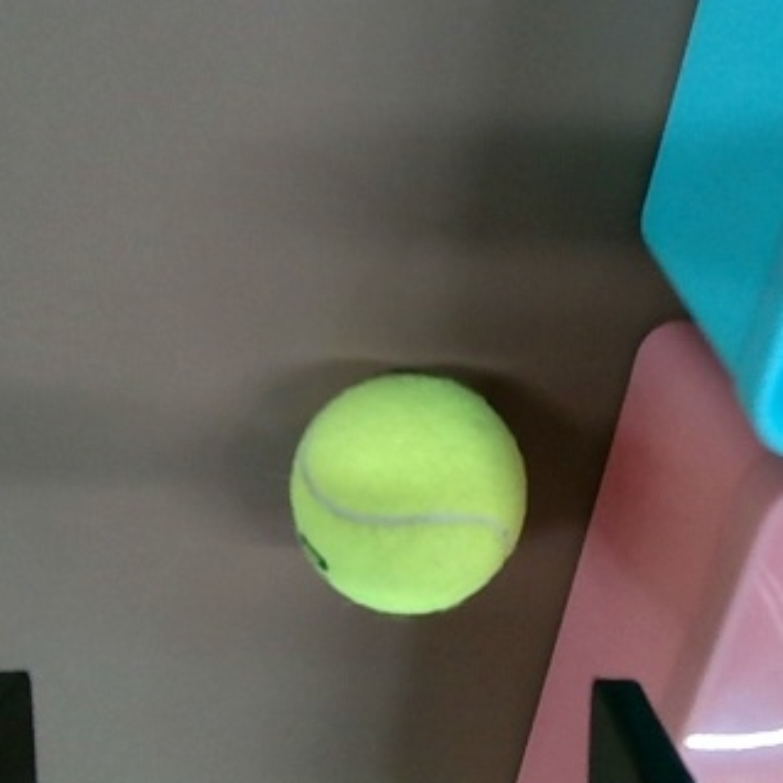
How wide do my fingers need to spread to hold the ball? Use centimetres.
6.5 centimetres
